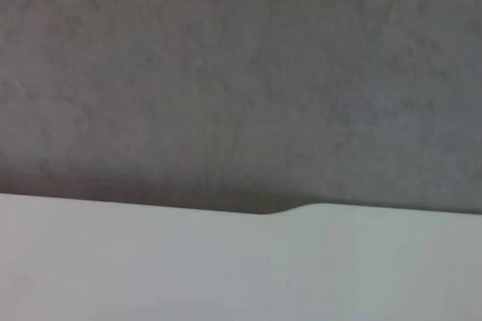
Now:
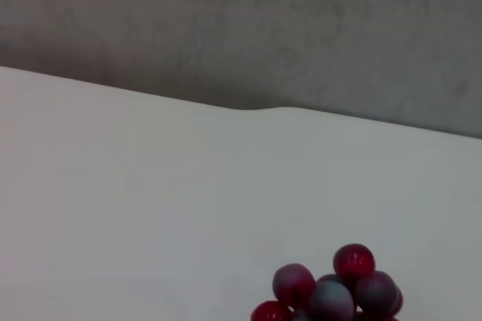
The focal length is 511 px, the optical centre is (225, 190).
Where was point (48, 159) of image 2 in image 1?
[98, 299]
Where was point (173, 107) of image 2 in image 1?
[204, 220]
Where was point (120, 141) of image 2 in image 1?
[159, 267]
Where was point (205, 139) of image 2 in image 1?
[236, 254]
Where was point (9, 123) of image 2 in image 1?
[62, 262]
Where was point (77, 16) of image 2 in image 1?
[110, 146]
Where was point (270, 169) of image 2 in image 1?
[300, 282]
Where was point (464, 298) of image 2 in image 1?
out of view
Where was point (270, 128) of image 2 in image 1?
[297, 231]
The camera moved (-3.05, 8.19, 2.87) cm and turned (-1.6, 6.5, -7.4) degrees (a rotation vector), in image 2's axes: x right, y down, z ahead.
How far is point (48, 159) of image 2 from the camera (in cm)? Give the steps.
Same point in image 1: (98, 299)
Lens distortion: small
Corrected for the turn = (98, 299) rotated by (1.6, -6.5, 7.4) degrees = (23, 266)
Shift in y = 266 - 159 = 107 px
Pixels from centre = 266 - 190 = 76 px
Depth = (focal length * move down - pixels from centre * move ahead) / shift = (511 * 8.19 - 76 * 2.87) / 107 = (4185.09 - 218.12) / 107 = 3966.97 / 107 = 37.1 cm
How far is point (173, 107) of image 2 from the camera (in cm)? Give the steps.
Same point in image 1: (204, 220)
Lens distortion: small
Corrected for the turn = (204, 220) rotated by (1.6, -6.5, 7.4) degrees = (143, 199)
Shift in y = 199 - 107 = 92 px
Pixels from centre = 199 - 190 = 9 px
Depth = (focal length * move down - pixels from centre * move ahead) / shift = (511 * 8.19 - 9 * 2.87) / 92 = (4185.09 - 25.83) / 92 = 4159.26 / 92 = 45.2 cm
